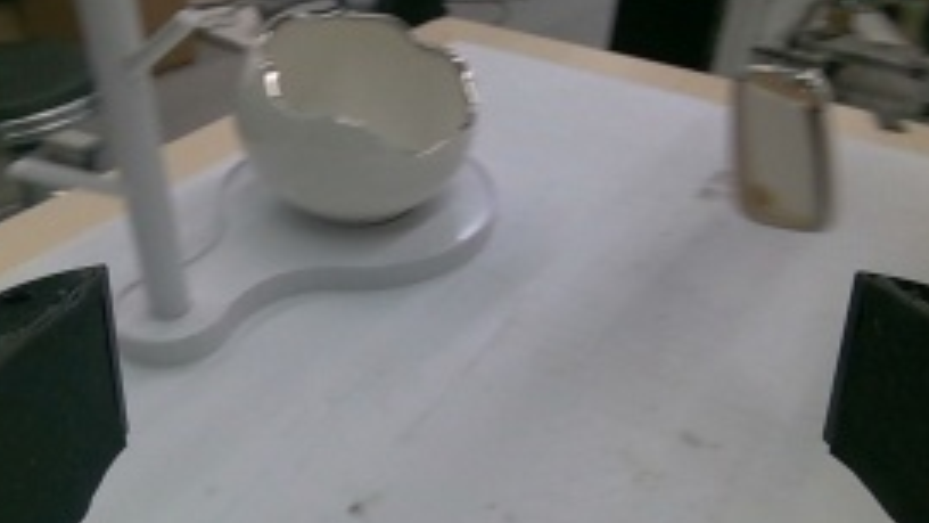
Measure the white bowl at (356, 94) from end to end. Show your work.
True span: about 13.2 cm
Endpoints: (237, 117), (473, 117)
Span in pixels = 473 - 237 = 236 px
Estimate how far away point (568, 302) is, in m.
0.392
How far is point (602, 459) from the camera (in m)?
0.305
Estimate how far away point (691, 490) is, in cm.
29.4
